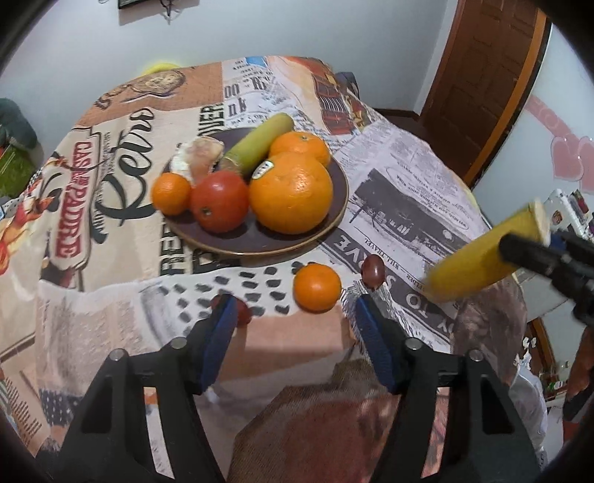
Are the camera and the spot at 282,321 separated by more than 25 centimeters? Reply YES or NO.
NO.

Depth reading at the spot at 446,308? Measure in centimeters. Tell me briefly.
Looking through the camera, the spot at 446,308 is about 17.5 centimeters away.

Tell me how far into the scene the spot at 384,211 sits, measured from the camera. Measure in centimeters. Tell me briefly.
Along the camera's viewing axis, the spot at 384,211 is 23.7 centimeters out.

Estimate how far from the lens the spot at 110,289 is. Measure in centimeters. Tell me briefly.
In camera coordinates, the spot at 110,289 has a depth of 14.5 centimeters.

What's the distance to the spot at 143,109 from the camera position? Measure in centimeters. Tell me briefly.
In this image, the depth of the spot at 143,109 is roughly 29.3 centimeters.

